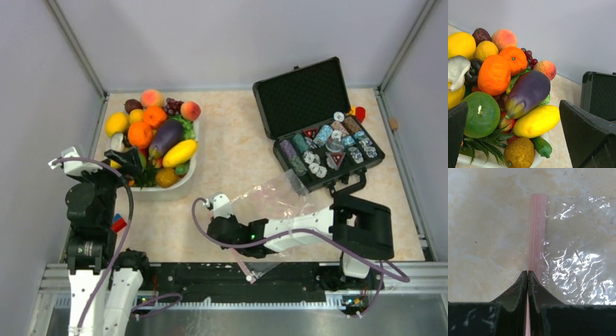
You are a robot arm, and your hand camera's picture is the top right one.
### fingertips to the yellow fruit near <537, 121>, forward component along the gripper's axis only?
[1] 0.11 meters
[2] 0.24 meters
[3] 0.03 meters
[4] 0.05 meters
4

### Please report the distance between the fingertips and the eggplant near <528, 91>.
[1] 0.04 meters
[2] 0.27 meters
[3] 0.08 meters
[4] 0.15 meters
4

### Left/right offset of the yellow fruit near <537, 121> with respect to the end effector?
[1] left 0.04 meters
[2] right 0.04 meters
2

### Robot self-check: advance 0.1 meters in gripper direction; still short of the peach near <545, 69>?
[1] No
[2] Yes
2

